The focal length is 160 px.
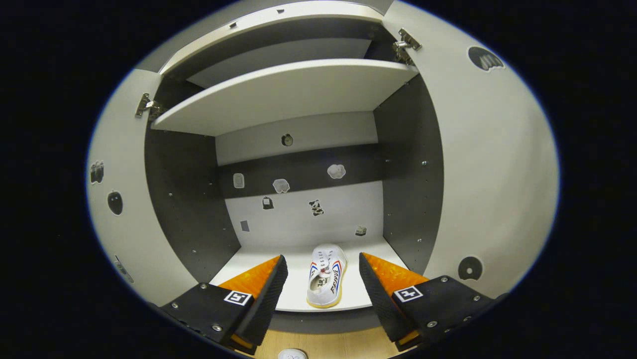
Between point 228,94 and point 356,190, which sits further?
point 356,190

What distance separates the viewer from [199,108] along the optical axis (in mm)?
179

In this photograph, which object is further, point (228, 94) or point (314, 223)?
point (314, 223)

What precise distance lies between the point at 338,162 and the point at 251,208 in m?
0.311

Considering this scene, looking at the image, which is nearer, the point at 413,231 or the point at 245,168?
the point at 413,231

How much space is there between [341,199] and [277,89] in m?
0.372

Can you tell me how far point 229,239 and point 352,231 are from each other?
41.5 cm

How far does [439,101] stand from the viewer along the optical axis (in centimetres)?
13.9

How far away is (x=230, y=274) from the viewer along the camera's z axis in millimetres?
341

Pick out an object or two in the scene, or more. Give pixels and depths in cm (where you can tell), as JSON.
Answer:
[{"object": "white shoe", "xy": [325, 279]}, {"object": "back wall", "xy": [298, 225], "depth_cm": 48.2}]

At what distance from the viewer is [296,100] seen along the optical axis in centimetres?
26.7

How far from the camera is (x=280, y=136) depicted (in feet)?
1.394

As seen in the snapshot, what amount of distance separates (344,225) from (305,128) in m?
0.352

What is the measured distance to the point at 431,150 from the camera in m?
0.195

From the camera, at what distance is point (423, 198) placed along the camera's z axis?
0.240 metres

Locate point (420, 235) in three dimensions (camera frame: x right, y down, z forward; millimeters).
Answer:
(199, 115, 249)

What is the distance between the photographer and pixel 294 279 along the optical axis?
13.11 inches

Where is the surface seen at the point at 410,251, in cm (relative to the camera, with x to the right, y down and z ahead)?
(20.8, 17.6, 28.9)
